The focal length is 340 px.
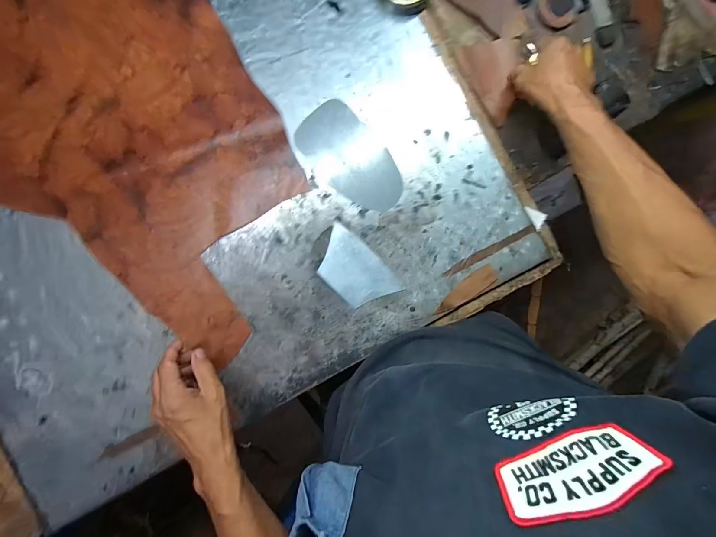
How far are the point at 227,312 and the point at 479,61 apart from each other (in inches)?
19.74

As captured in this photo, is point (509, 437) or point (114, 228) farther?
point (114, 228)

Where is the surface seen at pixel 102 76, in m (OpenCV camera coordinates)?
(-0.329, -0.247, 0.438)

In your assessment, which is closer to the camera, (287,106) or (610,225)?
(610,225)

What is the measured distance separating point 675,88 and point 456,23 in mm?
372

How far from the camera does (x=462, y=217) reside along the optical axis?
1.552ft

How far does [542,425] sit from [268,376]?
34.9 cm

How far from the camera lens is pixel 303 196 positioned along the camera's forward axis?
18.39 inches

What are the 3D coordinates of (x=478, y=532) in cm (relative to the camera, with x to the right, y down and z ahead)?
(6.6, 14.4, 18.5)

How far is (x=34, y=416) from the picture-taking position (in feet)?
1.467

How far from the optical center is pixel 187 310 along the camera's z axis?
1.508ft

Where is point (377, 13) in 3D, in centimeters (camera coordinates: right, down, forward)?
(2.7, -35.5, 47.3)

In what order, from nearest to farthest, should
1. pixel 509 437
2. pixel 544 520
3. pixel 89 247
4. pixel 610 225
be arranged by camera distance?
pixel 544 520, pixel 509 437, pixel 610 225, pixel 89 247

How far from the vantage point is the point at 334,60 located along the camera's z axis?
46.9 centimetres

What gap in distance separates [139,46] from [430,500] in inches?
23.48

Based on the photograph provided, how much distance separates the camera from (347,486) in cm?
27.7

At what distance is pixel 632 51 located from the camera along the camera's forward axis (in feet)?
1.782

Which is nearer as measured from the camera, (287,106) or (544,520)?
(544,520)

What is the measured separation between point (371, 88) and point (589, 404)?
0.441 metres

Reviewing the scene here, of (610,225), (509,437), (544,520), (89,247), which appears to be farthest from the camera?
(89,247)

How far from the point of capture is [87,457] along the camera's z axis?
456 millimetres

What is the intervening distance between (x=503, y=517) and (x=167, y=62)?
0.582 meters

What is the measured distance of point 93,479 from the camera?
44.9 cm
